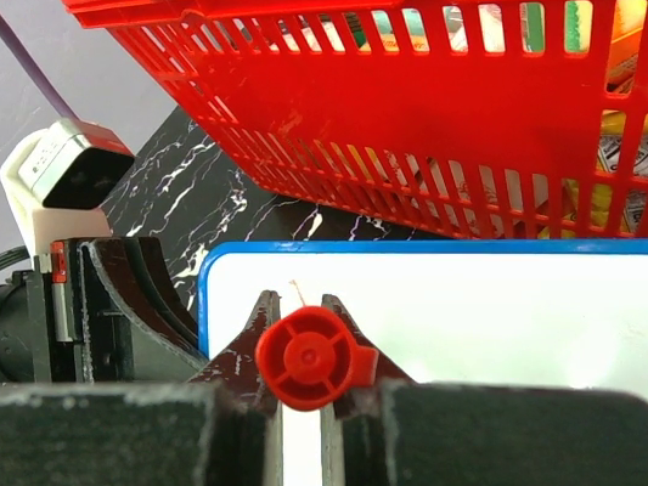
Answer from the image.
[request] Quick one: depth of the surface at [506, 82]?
[reply] ~20.5 cm
[request] Depth reading at the surface at [636, 169]?
[reply] ~21.9 cm
[request] Give me the direct distance from the surface at [636, 169] to the surface at [18, 82].
[reply] ~63.2 cm
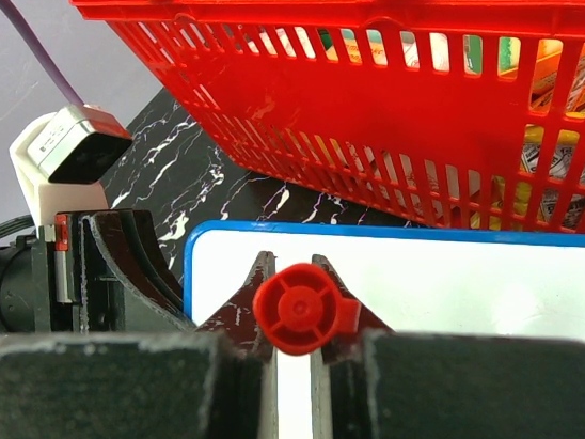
[request] Quick one: depth of the surface at [34, 154]?
[reply] ~23.0 cm
[request] Depth reading at the surface at [527, 312]?
[reply] ~18.1 cm
[request] Give me the direct distance from the surface at [34, 154] to the surface at [536, 414].
[reply] ~25.8 cm
